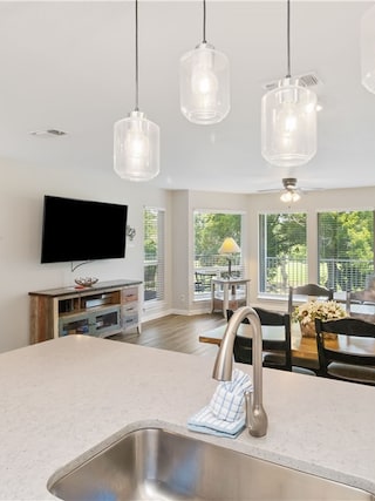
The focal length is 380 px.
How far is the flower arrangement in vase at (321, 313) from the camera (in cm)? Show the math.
Endpoints: (301, 334), (343, 307)
True span ≈ 36.1 cm
Span in pixels = √((343 - 301)² + (334 - 307)²) = 50 px
Depth = focal length · true span / span in pixels = 380 · 36.1 / 50 = 274.4 cm
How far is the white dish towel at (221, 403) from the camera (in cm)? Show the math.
Endpoints: (249, 375), (201, 433)
True span ≈ 21.8 cm
Span in pixels = √((249 - 201)² + (433 - 375)²) = 75 px
Depth = focal length · true span / span in pixels = 380 · 21.8 / 75 = 110.5 cm
